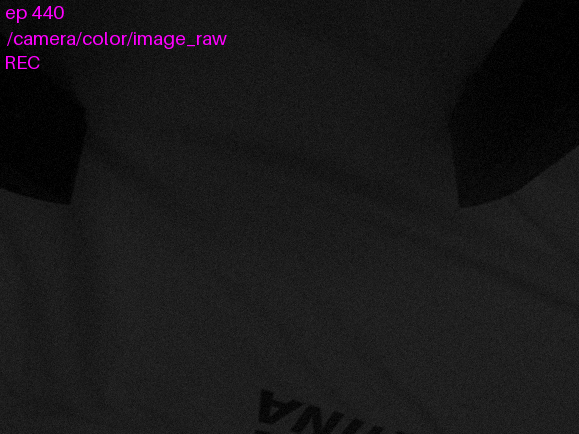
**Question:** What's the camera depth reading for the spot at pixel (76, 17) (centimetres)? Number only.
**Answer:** 9.1

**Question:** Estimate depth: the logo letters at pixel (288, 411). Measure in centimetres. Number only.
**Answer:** 16.3

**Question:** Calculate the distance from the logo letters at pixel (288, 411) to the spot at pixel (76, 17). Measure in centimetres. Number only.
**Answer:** 15.3

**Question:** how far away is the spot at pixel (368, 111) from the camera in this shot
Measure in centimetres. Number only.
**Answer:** 11.8

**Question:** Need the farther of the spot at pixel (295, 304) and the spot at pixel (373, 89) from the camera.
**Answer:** spot at pixel (295, 304)

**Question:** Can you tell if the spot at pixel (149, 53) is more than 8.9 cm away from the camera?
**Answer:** Yep.

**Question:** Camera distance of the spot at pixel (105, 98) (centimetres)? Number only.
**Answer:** 9.8

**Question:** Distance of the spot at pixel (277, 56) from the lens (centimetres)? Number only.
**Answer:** 11.3

